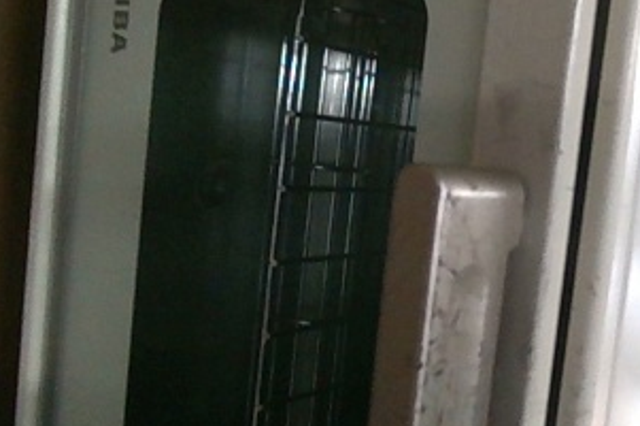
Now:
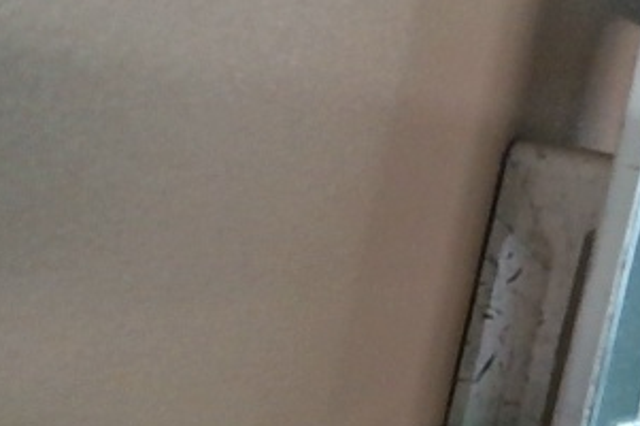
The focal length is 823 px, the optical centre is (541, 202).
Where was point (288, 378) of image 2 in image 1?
out of view
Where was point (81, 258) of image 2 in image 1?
out of view
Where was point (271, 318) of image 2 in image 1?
out of view
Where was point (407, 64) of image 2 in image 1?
out of view
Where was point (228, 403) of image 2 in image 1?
out of view
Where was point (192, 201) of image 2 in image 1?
out of view
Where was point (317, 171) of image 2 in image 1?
out of view
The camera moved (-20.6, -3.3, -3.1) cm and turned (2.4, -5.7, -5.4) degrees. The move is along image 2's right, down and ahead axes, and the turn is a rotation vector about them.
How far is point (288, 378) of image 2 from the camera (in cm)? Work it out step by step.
Same point in image 1: out of view, so can't triangulate
Estimated depth ~ 13.2 cm
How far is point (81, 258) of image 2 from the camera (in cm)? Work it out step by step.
Same point in image 1: out of view, so can't triangulate
Estimated depth ~ 9.8 cm
